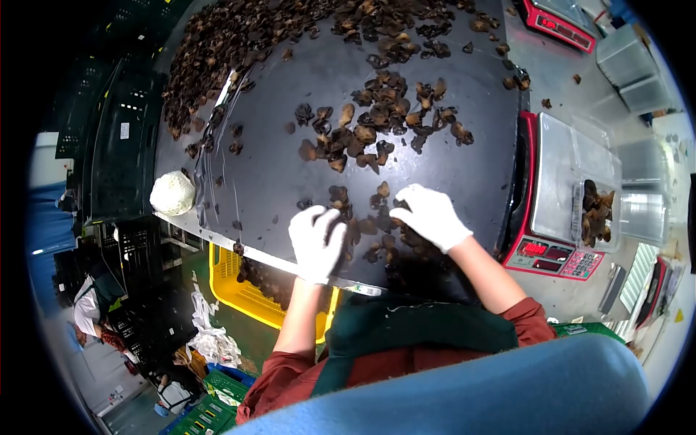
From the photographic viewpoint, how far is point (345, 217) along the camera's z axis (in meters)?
0.428

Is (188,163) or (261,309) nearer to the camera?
(188,163)

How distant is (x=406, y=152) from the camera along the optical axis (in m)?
0.412

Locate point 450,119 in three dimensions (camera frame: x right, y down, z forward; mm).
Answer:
(159, -204, 382)

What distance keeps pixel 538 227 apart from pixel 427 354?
271 millimetres

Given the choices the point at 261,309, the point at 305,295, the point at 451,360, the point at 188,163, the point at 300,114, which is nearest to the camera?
the point at 451,360

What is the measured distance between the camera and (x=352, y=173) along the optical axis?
0.426m

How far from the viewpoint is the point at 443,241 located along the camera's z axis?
1.094 feet

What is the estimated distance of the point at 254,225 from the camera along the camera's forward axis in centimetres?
46.9

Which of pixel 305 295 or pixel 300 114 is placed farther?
pixel 300 114

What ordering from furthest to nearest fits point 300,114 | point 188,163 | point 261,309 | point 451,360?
point 261,309
point 188,163
point 300,114
point 451,360

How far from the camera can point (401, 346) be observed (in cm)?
21.9

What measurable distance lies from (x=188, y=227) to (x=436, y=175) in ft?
2.236

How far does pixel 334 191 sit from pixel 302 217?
90mm

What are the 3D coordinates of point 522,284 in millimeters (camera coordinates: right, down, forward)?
(353, 141, 414)

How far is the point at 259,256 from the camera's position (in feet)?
1.552

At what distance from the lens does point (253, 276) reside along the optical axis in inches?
36.78

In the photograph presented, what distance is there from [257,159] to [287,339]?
15.06 inches

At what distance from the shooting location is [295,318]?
1.132ft

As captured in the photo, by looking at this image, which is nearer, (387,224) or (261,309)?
(387,224)

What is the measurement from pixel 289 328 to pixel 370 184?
0.305m

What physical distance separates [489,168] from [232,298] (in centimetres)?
104.7

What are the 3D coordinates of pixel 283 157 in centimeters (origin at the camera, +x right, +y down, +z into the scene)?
(-18.4, -14.2, 43.6)
